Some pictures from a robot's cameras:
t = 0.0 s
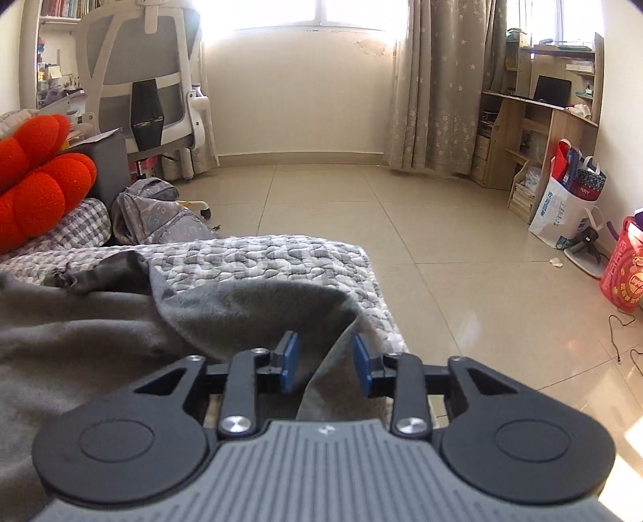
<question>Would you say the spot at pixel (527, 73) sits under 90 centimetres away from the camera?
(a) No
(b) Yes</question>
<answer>a</answer>
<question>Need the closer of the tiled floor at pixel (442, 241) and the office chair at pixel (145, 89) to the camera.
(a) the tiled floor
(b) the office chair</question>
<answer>b</answer>
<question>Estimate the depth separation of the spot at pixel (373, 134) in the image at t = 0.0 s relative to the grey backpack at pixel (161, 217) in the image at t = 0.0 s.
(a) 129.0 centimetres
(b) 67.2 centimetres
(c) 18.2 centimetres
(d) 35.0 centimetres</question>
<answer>a</answer>
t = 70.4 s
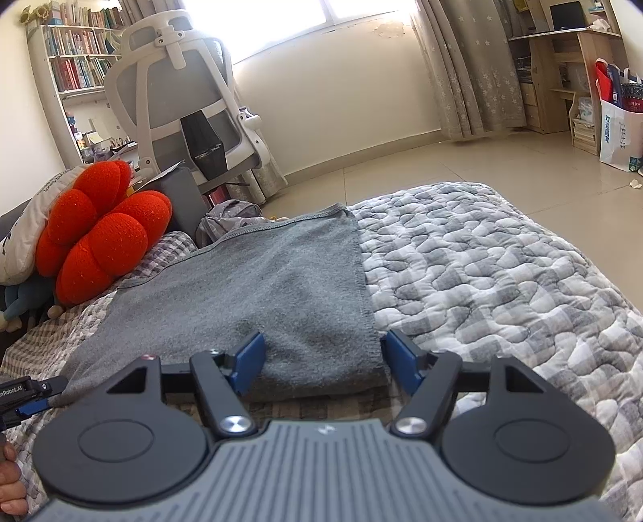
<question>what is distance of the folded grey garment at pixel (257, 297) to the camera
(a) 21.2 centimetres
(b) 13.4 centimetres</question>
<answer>a</answer>
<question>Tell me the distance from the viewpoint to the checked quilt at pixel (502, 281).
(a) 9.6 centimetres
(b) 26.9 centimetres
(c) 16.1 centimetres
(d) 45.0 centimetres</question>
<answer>c</answer>
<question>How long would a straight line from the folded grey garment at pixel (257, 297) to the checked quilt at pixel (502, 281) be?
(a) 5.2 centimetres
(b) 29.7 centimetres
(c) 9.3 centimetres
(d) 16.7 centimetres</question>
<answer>d</answer>
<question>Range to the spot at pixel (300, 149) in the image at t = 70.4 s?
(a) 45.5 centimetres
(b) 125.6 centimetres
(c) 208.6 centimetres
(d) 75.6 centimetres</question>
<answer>c</answer>
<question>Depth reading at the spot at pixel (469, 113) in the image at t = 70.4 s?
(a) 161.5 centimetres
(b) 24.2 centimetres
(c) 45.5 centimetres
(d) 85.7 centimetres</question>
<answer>a</answer>
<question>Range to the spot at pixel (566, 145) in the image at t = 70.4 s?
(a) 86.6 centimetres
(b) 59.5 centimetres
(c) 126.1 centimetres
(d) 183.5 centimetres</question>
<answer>c</answer>
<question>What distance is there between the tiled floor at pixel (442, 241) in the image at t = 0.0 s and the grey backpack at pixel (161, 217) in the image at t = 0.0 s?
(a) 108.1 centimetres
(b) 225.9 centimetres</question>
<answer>a</answer>
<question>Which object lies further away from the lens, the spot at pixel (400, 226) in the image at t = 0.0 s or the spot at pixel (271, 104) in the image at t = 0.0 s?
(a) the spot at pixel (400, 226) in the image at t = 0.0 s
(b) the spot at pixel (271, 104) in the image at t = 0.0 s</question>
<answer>b</answer>
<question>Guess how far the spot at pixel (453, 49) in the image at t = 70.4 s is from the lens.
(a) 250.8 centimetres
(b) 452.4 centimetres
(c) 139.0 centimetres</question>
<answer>c</answer>
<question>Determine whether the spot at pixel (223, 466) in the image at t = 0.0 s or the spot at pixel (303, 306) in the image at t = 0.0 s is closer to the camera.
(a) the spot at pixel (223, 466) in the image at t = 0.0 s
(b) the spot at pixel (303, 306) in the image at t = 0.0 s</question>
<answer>a</answer>
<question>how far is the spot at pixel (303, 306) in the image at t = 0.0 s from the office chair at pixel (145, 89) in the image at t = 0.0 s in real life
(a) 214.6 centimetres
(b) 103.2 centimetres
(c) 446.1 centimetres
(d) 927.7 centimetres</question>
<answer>b</answer>
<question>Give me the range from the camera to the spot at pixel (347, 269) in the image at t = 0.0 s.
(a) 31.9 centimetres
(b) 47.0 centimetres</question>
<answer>a</answer>
